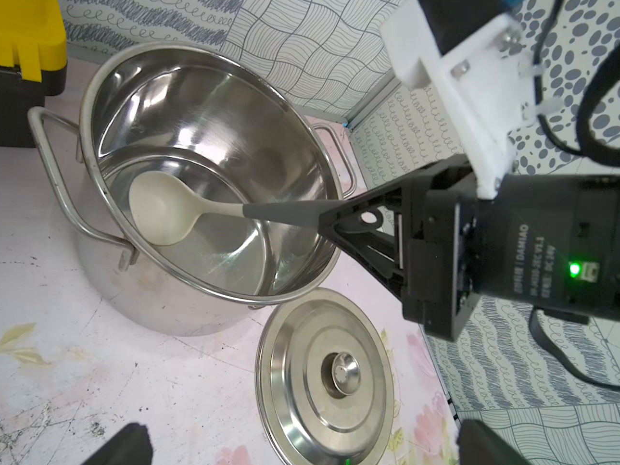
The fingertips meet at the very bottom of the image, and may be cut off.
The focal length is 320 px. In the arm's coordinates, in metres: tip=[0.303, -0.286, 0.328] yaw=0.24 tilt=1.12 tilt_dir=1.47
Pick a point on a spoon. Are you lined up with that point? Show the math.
Spoon: pixel (167, 207)
Where the gripper would land if lowered vertically: (122, 459)
Gap right in the image ≈ -0.027 m (measured in the arm's xy plane; from this camera angle, the point appears right of the landing spot)
Gap up in the image ≈ 0.227 m
Image right, in the arm's axes = (cos(yaw), sin(yaw)) = (cos(0.24), sin(0.24)) = (0.971, 0.238)
Image up, in the arm's axes = (-sin(yaw), cos(yaw)) = (-0.238, 0.971)
Move = gap right · image right + gap up · image up = -0.027 · (0.971, 0.238) + 0.227 · (-0.238, 0.971) = (-0.080, 0.214) m
Target = tip + move = (0.303, -0.286) + (-0.080, 0.214) = (0.223, -0.072) m
Length of the move = √((-0.080)² + 0.214²) = 0.228 m
Lined up (within 0.02 m)? 0.228 ≥ 0.02, so no
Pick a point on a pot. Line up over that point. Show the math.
Pot: pixel (180, 112)
Where the gripper would land if lowered vertically: (122, 459)
Gap right in the image ≈ -0.042 m (measured in the arm's xy plane; from this camera angle, the point appears right of the landing spot)
Gap up in the image ≈ 0.344 m
Image right, in the arm's axes = (cos(yaw), sin(yaw)) = (cos(0.24), sin(0.24)) = (0.971, 0.238)
Image up, in the arm's axes = (-sin(yaw), cos(yaw)) = (-0.238, 0.971)
Move = gap right · image right + gap up · image up = -0.042 · (0.971, 0.238) + 0.344 · (-0.238, 0.971) = (-0.123, 0.324) m
Target = tip + move = (0.303, -0.286) + (-0.123, 0.324) = (0.180, 0.038) m
Length of the move = √((-0.123)² + 0.324²) = 0.347 m
Already lined up (within 0.02 m)? 0.347 ≥ 0.02, so no
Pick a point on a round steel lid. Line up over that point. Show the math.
Round steel lid: pixel (324, 381)
Where the gripper would land if lowered vertically: (122, 459)
Gap right in the image ≈ 0.240 m
Gap up in the image ≈ 0.095 m
Image right, in the arm's axes = (cos(yaw), sin(yaw)) = (cos(0.24), sin(0.24)) = (0.971, 0.238)
Image up, in the arm's axes = (-sin(yaw), cos(yaw)) = (-0.238, 0.971)
Move = gap right · image right + gap up · image up = 0.240 · (0.971, 0.238) + 0.095 · (-0.238, 0.971) = (0.210, 0.149) m
Target = tip + move = (0.303, -0.286) + (0.210, 0.149) = (0.513, -0.137) m
Length of the move = √(0.210² + 0.149²) = 0.257 m
Already lined up (within 0.02 m)? 0.257 ≥ 0.02, so no
